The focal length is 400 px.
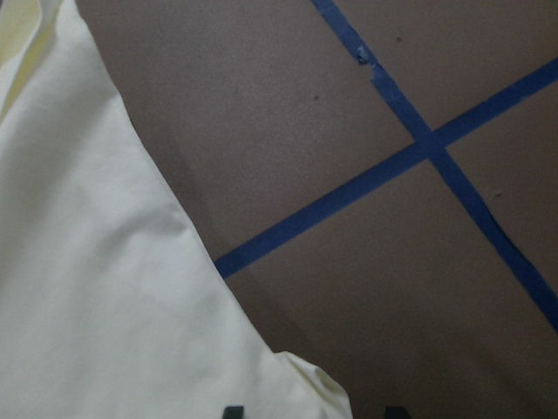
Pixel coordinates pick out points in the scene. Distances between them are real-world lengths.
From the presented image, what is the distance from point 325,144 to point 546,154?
10.6 centimetres

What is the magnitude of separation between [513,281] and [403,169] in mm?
70

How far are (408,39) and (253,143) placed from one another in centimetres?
10.0

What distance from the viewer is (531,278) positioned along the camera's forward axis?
0.181 meters

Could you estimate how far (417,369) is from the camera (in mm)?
174

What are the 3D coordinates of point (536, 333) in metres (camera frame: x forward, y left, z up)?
(0.175, -0.112, -0.054)

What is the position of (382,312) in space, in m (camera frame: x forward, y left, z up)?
(0.181, -0.046, -0.047)

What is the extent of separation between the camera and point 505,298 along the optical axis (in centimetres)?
17.9

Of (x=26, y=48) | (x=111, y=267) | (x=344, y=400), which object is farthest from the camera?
(x=26, y=48)

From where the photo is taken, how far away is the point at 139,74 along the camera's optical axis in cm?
22.0

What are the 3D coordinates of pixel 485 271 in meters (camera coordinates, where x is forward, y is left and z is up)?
(0.183, -0.093, -0.028)

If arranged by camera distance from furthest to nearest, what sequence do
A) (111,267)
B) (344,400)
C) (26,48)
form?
(26,48)
(111,267)
(344,400)

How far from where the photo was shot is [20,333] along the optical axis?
17.7 cm

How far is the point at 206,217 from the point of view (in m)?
0.197

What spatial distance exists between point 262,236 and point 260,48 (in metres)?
0.104

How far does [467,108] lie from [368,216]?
7.6 cm

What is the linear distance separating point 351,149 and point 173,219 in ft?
0.307

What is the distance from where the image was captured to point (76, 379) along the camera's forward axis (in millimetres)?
172

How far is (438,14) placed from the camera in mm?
218

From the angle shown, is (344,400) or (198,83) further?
(198,83)

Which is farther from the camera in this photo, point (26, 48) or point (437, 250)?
point (26, 48)

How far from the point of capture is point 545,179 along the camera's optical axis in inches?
7.54

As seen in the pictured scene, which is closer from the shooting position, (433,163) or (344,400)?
(344,400)
